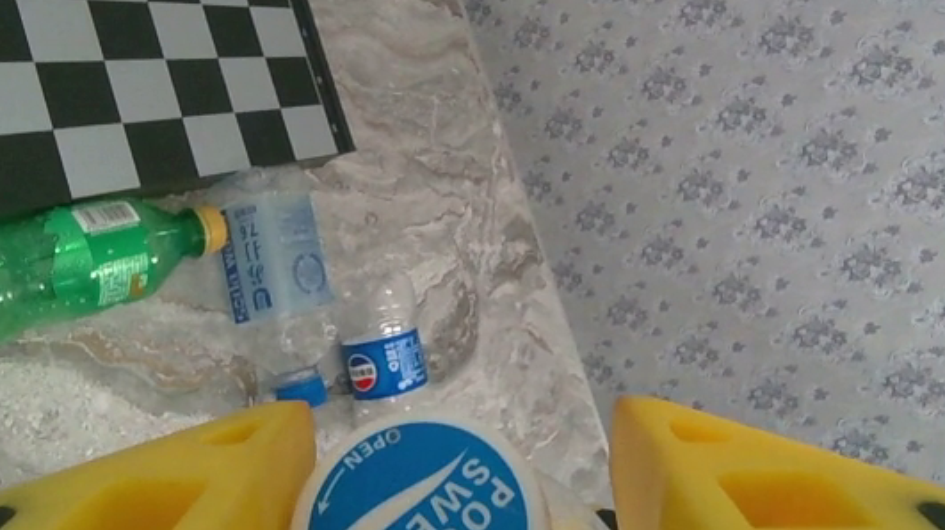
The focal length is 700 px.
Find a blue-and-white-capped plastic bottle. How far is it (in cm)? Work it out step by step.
Pixel: (383, 356)
Opposite edges: (344, 353), (421, 340)
Size in the image = √((421 − 344)² + (353 − 340)²) = 78 px
True size ≈ 5.7 cm
Depth = focal length × true size / size in the image = 700 × 5.7 / 78 = 51.2 cm
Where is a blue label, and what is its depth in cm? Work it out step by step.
Pixel: (438, 495)
Opposite edges: (312, 510), (527, 510)
Size in the image = 527 − 312 = 215 px
True size ≈ 2.3 cm
Depth = focal length × true size / size in the image = 700 × 2.3 / 215 = 7.5 cm
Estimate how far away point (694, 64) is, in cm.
72.4
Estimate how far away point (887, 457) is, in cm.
66.3
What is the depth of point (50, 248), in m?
0.349
